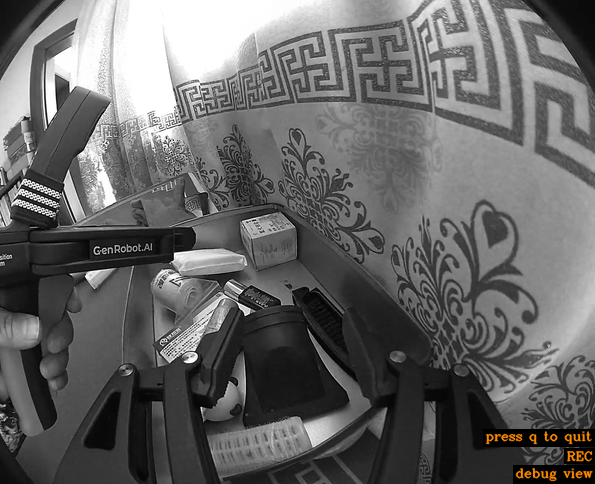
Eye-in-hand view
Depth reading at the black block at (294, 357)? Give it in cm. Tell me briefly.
Close to 12.9 centimetres.
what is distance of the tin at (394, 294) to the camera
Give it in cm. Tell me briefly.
Depth: 15.1 centimetres.
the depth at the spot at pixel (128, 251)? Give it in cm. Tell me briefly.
Depth: 9.9 centimetres.
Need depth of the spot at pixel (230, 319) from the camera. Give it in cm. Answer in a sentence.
I'd say 10.1 centimetres.
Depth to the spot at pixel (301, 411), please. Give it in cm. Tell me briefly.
Close to 11.7 centimetres.
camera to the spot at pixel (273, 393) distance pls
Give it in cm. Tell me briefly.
12.0 centimetres from the camera.
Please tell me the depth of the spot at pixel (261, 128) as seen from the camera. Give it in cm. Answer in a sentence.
It's roughly 20.6 centimetres from the lens.
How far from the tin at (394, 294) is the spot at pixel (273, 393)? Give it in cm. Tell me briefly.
Looks like 10.7 centimetres.
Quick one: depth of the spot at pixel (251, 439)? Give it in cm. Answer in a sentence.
It's 9.6 centimetres away.
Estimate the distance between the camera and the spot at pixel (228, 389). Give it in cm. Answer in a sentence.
Its depth is about 12.0 centimetres.
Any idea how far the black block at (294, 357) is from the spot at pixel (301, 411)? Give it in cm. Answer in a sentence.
The distance is about 3.7 centimetres.
